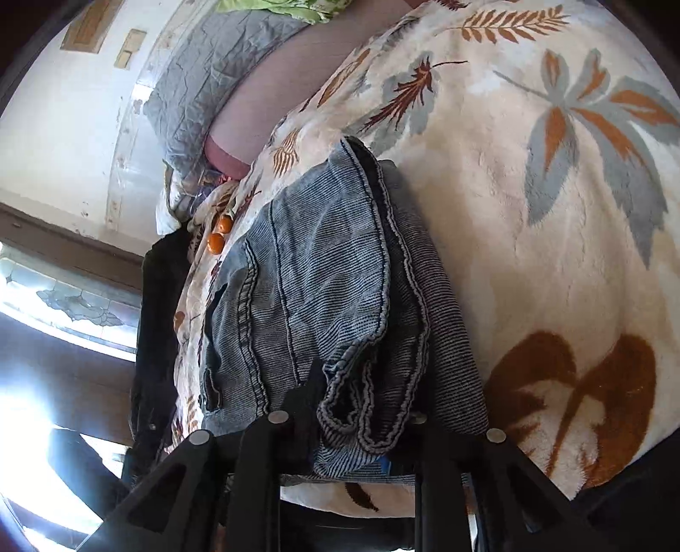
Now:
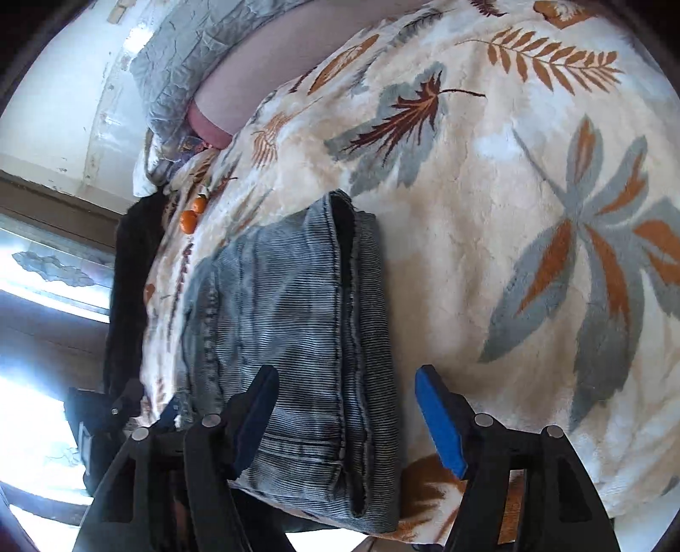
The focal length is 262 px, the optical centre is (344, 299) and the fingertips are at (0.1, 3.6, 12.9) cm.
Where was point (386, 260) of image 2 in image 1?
[415, 185]
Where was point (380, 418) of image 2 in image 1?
[438, 305]
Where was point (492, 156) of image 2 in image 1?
[483, 91]
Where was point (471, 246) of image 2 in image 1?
[486, 148]
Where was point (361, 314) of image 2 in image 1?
[398, 216]
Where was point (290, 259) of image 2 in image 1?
[320, 197]
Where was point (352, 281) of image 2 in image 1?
[383, 193]
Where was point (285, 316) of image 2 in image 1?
[326, 244]
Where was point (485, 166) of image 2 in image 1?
[480, 98]
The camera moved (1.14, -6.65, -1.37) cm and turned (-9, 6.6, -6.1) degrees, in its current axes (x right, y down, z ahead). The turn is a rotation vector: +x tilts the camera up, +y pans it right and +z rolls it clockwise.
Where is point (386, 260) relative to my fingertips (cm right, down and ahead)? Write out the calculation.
Match in image 1: (415, 185)
Lens distortion: too large to triangulate
Depth by eye ≈ 15.4 cm
Right of the camera = (x − centre x) × depth ÷ focal length = (386 − 344) × 15.4 ÷ 262 = 2.5 cm
Down from the camera = (y − centre y) × depth ÷ focal length = (260 − 299) × 15.4 ÷ 262 = -2.3 cm
Offset = (right, down, depth) − fingertips = (2.5, -2.3, 15.4) − (0.1, 3.6, 12.9) = (2.4, -5.9, 2.5) cm
Would the fingertips close on that exact spot? no
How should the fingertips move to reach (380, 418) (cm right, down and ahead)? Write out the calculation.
Match in image 1: (438, 305)
Lens distortion: small
With the camera's turn undone = (438, 305) rotated by (9, -6.6, 6.1) degrees = (407, 272)
Shift in y = 272 − 418 = -146 px
Pixels from centre = 272 − 299 = -27 px
Depth = (focal length × move down − pixels from centre × move ahead) ÷ shift = (262 × (-6.65) − (-27) × (-1.37)) ÷ (-146) = (-1742.3 − 36.99) ÷ (-146) = -1779.29 ÷ (-146) = 12.2 cm
Right of the camera ≈ 1.8 cm
Down from the camera ≈ 6.0 cm
Offset = (right, down, depth) − fingertips = (1.8, 6.0, 12.2) − (0.1, 3.6, 12.9) = (1.7, 2.4, -0.7) cm
Would the fingertips close on that exact spot? no
